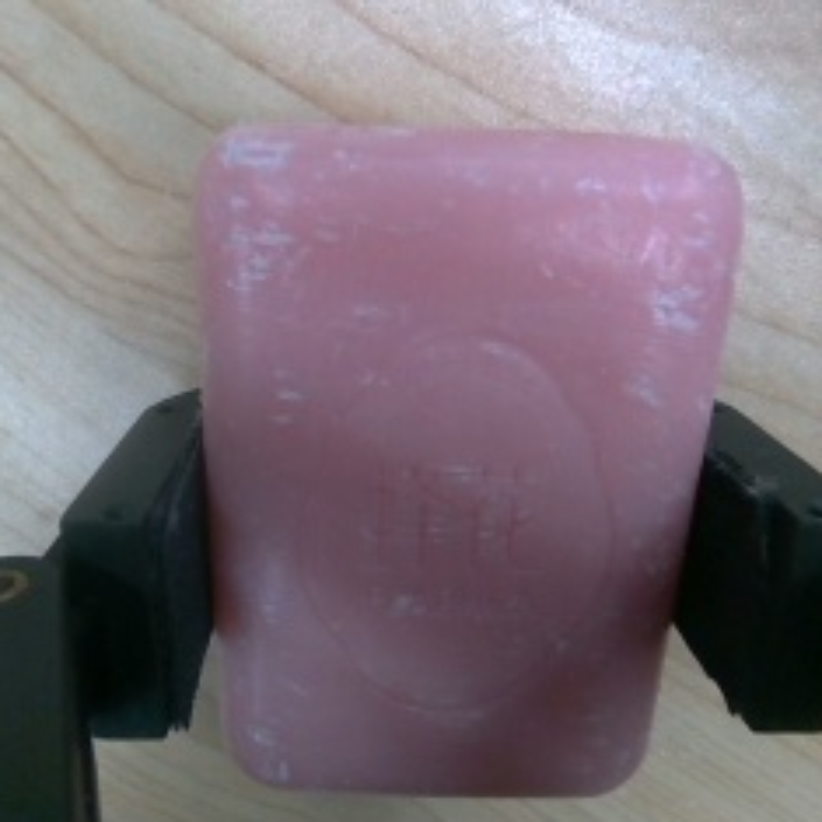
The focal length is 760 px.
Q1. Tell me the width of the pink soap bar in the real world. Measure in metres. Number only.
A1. 0.048

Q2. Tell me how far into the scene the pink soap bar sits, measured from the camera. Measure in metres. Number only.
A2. 0.066

